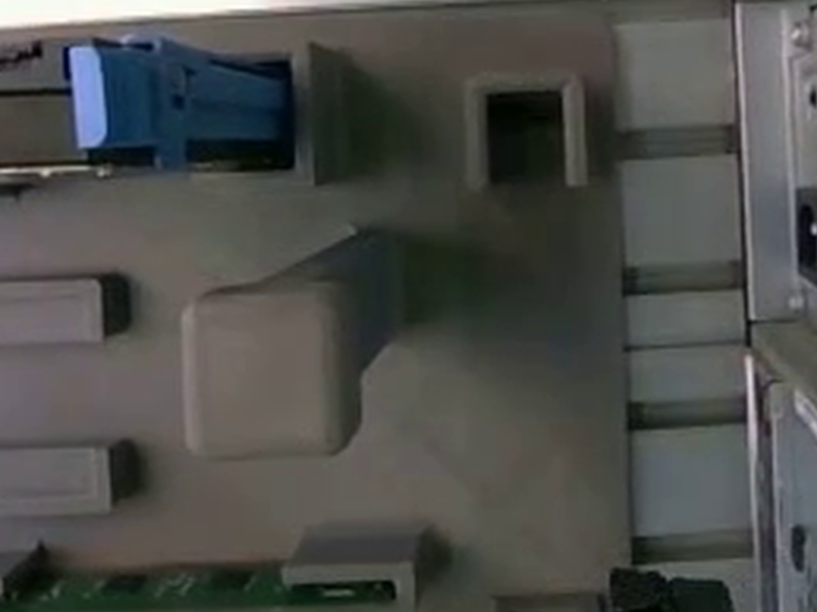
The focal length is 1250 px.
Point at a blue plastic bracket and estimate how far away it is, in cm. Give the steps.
Position in the image: (168, 98)
Opposite edges: (180, 45), (180, 167)
Size in the image = 167 - 45 = 122 px
True size ≈ 2.3 cm
Distance from the camera = focal length · true size / size in the image = 1250 · 2.3 / 122 = 23.6 cm
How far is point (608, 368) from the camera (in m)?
0.36
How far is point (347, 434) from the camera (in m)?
0.22
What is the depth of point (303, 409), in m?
0.22
